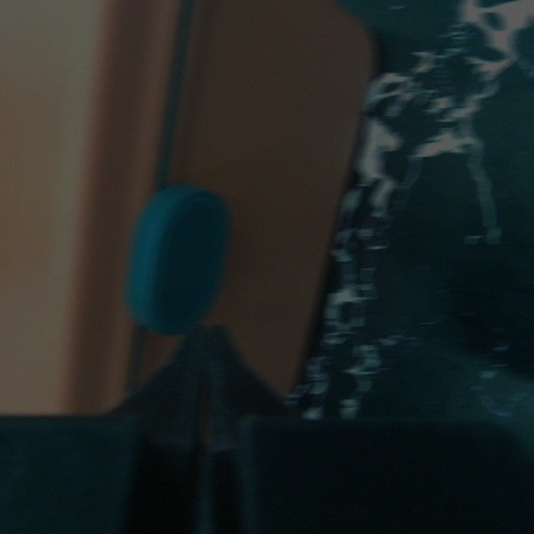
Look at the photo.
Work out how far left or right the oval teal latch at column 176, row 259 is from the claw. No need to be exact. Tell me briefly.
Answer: Something like 9 mm left.
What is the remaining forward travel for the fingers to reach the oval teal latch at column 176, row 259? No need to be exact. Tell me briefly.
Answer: 16 mm in the pointing direction.
